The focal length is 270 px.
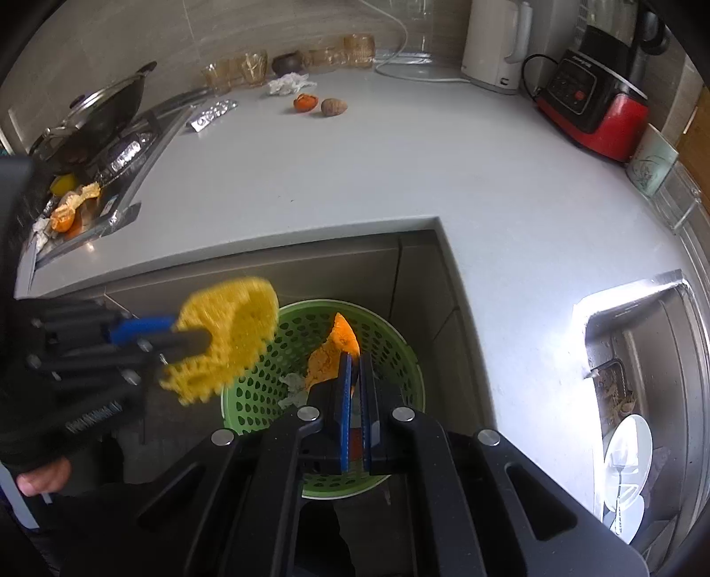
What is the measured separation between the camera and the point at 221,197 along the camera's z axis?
27.4 centimetres

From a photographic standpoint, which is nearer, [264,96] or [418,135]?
[418,135]

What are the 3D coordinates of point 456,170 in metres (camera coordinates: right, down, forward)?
(0.117, -0.139, 0.273)

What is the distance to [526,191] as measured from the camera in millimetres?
257

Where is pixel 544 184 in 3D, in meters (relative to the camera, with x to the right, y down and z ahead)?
(0.242, -0.137, 0.264)

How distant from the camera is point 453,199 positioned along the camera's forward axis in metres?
0.250

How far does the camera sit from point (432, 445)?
6.2 centimetres

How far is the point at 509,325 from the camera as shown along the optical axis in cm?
18.6

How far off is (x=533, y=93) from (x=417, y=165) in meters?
0.487

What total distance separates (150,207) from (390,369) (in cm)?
43.8

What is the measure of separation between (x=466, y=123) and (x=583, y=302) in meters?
0.306

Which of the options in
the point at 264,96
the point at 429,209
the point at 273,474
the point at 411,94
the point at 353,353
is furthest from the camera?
the point at 264,96

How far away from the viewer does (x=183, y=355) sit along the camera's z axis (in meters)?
0.122

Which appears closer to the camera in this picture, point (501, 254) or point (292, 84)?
point (501, 254)

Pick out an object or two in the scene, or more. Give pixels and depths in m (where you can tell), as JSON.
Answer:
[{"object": "sink", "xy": [639, 355]}, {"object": "stove", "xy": [128, 157]}, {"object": "brown nut", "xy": [333, 107], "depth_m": 0.334}, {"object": "flat silver pill pack", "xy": [211, 116], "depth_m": 0.394}, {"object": "white electric kettle", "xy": [495, 45]}, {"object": "crumpled white paper tissue", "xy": [289, 83], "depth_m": 0.402}]

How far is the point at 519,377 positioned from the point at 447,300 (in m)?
0.120

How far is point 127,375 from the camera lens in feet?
0.254

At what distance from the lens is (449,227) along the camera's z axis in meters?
0.233
